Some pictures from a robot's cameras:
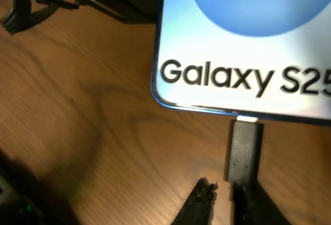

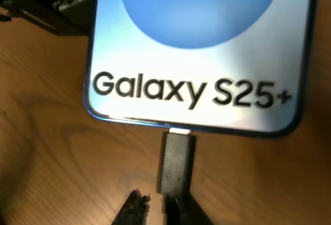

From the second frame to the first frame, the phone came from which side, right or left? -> left
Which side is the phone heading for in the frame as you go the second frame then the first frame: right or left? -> right
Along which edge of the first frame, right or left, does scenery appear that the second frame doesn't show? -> left
